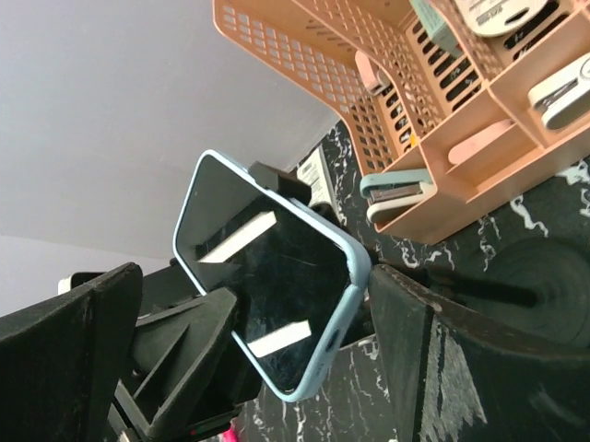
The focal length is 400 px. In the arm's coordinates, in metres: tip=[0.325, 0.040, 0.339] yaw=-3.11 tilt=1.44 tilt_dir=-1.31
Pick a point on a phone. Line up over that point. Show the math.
Phone: pixel (258, 248)
Where the gripper would land: (314, 282)
Offset right in the picture ~ -0.031 m
Offset up in the picture ~ 0.024 m
Picture right, in the arm's axes = (cos(yaw), sin(yaw)) = (cos(-3.11), sin(-3.11)) = (-1.000, -0.032)
Picture up, in the arm's axes = (-sin(yaw), cos(yaw)) = (0.032, -1.000)
Move = offset right * picture right + offset up * picture up = -0.031 * (-1.000, -0.032) + 0.024 * (0.032, -1.000) = (0.032, -0.023) m
New position = tip + move = (0.325, 0.040) + (0.032, -0.023) = (0.357, 0.017) m
Length of the move = sqrt(0.032**2 + (-0.023)**2) = 0.039 m
Lined up to begin with (within 0.02 m)? 0.039 >= 0.02, so no
